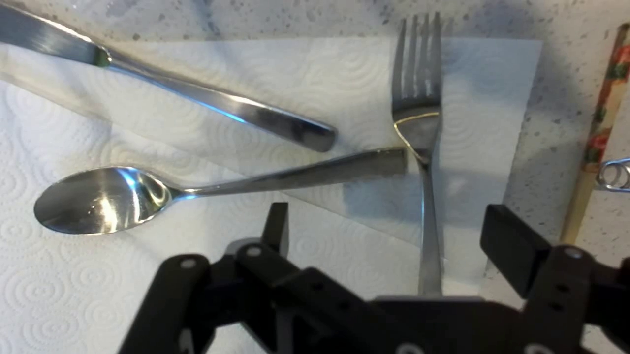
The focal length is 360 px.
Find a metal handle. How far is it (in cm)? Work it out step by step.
Location: (309, 133)
Endpoints: (109, 64), (333, 142)
Apparent span = √((333 − 109)² + (142 − 64)²) = 237 px
Actual span ≈ 12.1 cm
Depth = focal length × actual span / apparent span = 360 × 12.1 / 237 = 18.4 cm
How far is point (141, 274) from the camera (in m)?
0.226
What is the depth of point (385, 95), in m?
0.190
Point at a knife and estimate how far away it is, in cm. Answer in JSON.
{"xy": [29, 31], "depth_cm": 17.5}
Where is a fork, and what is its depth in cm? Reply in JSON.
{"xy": [416, 76], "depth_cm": 18.6}
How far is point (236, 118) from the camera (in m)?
0.194
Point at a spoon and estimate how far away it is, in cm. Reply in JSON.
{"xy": [108, 198], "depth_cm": 19.4}
